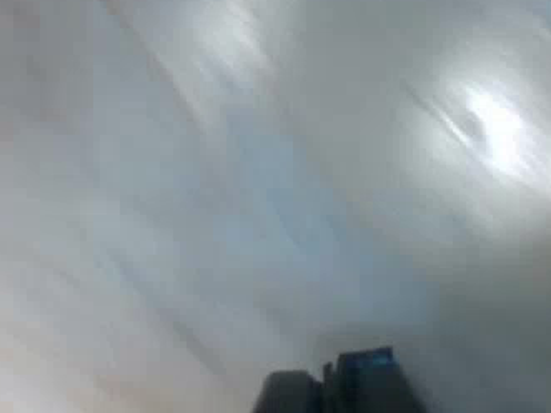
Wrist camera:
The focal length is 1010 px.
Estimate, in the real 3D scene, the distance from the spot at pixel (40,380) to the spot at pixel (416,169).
approx. 7 cm
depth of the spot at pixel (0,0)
approx. 14 cm
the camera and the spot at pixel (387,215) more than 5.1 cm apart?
yes
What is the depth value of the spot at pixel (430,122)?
approx. 11 cm
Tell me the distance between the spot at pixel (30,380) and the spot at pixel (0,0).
approx. 6 cm
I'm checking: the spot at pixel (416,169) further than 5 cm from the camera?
yes
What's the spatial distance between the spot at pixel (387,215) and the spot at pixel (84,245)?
approx. 5 cm
